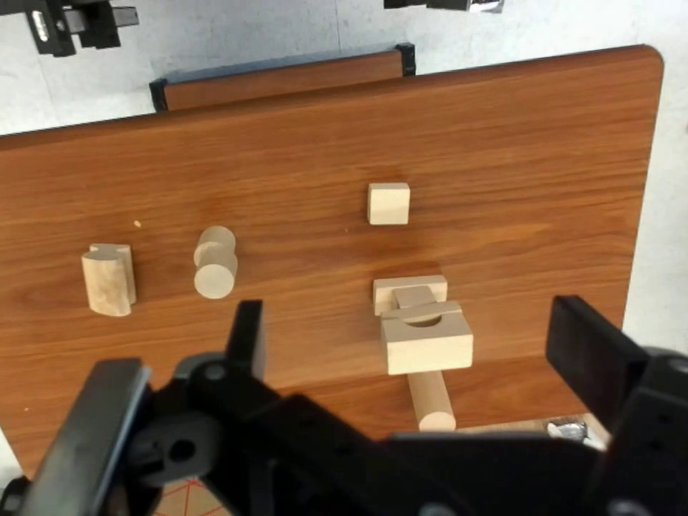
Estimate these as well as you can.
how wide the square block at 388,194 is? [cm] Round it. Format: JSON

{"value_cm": 3}

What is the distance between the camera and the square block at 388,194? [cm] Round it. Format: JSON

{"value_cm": 41}

